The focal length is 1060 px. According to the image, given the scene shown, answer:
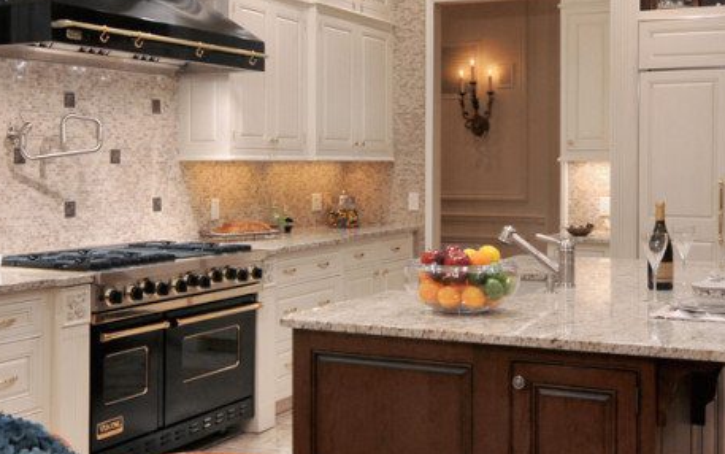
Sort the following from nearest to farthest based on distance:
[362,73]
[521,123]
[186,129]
1. [186,129]
2. [362,73]
3. [521,123]

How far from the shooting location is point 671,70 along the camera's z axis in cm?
551

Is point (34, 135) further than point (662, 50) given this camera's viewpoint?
No

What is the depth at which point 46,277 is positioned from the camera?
3870 millimetres

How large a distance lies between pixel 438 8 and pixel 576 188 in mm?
1583

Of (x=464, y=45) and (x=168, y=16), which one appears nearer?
(x=168, y=16)

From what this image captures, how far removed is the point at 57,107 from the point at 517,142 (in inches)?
156

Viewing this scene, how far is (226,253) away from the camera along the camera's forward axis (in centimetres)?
490

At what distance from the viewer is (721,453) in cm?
345

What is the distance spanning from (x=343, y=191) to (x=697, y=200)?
2.43 m

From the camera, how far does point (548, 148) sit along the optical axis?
25.2 feet

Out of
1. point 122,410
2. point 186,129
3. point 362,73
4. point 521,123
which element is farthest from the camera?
point 521,123

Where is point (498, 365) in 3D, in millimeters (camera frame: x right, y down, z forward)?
(353, 356, 2744)

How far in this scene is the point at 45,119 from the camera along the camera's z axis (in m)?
4.72

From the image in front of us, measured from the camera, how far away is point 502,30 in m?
7.81

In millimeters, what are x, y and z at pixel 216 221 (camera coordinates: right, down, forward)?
(-798, -35, 5808)

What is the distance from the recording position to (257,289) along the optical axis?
5.16 meters

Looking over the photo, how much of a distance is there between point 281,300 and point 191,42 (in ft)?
4.68

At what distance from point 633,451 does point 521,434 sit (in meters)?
0.29

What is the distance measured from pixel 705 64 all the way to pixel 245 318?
2696 millimetres

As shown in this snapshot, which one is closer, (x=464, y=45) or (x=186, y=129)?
(x=186, y=129)

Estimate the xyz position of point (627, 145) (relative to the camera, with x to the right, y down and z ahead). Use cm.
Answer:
(142, -44, 561)

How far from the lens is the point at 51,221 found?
4803mm
